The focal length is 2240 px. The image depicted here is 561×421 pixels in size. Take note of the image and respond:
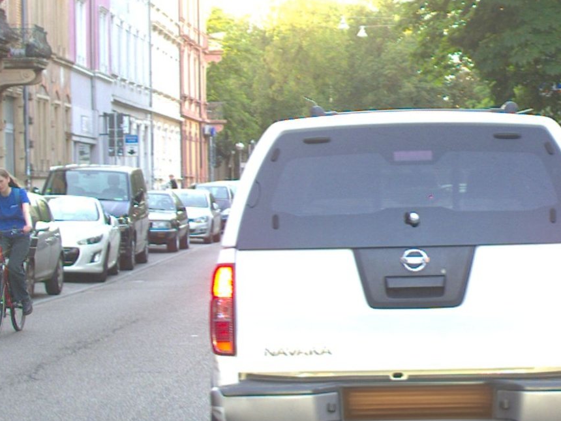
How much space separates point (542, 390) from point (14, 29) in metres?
41.2

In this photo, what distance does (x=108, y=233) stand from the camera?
36865 millimetres

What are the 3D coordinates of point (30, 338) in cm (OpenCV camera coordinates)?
(-249, 126, 2241)

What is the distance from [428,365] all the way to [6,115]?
4557 centimetres

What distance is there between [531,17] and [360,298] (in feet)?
89.2

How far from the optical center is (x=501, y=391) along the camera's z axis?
9136mm

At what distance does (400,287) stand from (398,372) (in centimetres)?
35

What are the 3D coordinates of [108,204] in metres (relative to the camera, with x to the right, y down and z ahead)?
(-2.98, -0.10, 38.91)

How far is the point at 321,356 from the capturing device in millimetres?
9041

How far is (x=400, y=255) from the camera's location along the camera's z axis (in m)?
9.10

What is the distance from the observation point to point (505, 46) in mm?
38340

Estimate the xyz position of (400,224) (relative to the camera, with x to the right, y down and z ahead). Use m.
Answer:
(0.49, 0.06, 9.10)

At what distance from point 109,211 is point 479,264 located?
92.2 feet

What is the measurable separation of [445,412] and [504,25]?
91.3ft

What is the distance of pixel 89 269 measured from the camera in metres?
36.4

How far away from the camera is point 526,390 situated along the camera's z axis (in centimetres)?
905

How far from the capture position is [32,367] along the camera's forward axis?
18939mm

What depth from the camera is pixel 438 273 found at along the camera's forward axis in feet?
29.9
